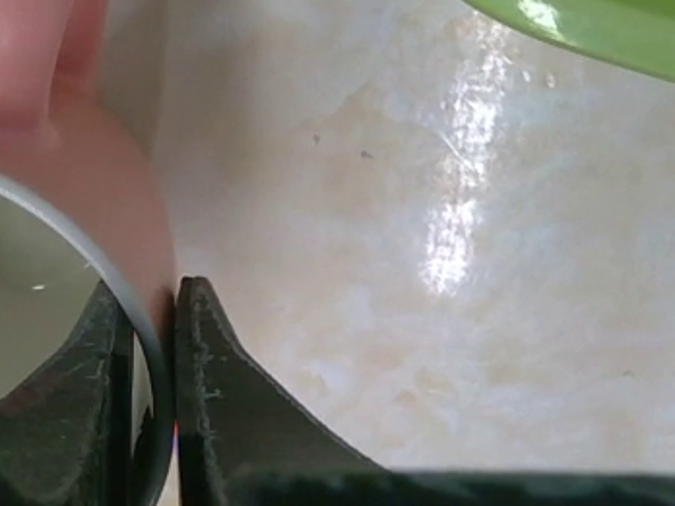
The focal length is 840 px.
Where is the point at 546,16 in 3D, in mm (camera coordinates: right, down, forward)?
(29, -33, 121)

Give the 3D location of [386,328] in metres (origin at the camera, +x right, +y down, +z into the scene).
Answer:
(0.012, 0.020, 0.232)

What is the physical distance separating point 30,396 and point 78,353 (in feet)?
0.045

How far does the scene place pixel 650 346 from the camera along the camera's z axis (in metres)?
0.236

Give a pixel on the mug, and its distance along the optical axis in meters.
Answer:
[39, 125], 0.116 meters

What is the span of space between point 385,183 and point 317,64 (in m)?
0.035

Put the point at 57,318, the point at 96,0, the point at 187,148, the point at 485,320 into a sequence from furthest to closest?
the point at 485,320
the point at 187,148
the point at 57,318
the point at 96,0

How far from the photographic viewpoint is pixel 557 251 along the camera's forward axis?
224 mm

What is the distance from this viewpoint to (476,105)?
0.209 meters

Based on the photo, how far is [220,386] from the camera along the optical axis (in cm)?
9.3

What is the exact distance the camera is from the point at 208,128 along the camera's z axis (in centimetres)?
20.8

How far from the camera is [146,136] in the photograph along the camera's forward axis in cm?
20.8

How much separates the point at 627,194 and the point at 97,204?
0.480 ft

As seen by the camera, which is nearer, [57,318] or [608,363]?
[57,318]

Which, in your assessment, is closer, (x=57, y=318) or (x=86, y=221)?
(x=86, y=221)

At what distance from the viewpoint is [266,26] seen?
198 millimetres

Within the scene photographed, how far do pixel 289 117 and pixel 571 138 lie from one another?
0.067m

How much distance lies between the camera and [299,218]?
0.218 m
